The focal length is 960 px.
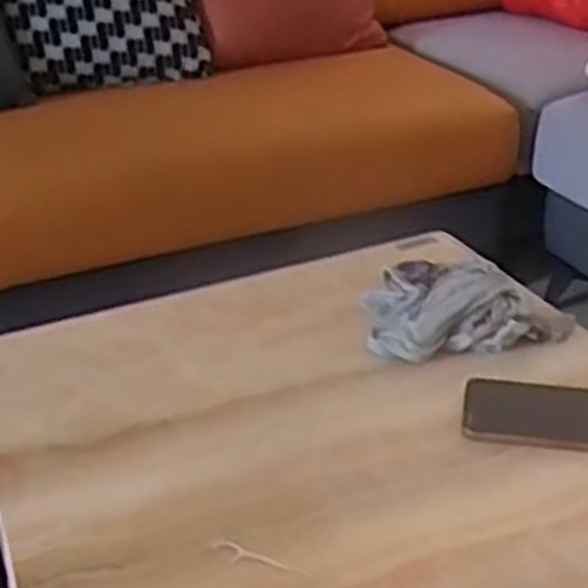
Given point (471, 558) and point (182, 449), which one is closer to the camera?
point (471, 558)

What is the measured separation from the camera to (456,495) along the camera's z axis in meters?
0.719

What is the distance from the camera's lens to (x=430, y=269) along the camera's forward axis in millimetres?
925

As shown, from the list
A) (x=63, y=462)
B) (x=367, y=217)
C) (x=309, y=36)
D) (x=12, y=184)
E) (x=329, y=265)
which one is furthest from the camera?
(x=309, y=36)

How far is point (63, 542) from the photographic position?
67.7 cm

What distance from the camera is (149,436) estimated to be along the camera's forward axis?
79.7 centimetres

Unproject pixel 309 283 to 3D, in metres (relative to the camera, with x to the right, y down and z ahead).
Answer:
(0.016, -0.011, 1.022)

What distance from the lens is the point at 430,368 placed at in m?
0.865

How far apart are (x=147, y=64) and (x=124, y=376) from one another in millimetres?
1076

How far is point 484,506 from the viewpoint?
70.6 centimetres

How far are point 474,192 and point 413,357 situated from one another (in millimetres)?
910

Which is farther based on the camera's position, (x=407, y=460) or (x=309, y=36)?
(x=309, y=36)

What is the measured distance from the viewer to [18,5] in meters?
1.796

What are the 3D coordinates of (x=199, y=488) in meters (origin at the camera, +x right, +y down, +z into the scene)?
(-0.072, 0.147, 0.732)

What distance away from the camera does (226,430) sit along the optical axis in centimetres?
80.7

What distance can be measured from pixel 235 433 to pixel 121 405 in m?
0.117

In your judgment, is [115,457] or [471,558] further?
[115,457]

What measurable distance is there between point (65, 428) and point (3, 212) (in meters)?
0.660

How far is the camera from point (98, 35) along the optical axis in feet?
5.850

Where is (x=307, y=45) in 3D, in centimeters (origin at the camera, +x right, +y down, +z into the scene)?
(2.8, -50.0, 192.6)

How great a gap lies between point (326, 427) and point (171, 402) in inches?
5.81

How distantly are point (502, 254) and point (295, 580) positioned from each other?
1205 mm

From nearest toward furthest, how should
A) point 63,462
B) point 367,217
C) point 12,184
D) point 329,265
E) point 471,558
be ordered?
1. point 471,558
2. point 63,462
3. point 329,265
4. point 12,184
5. point 367,217
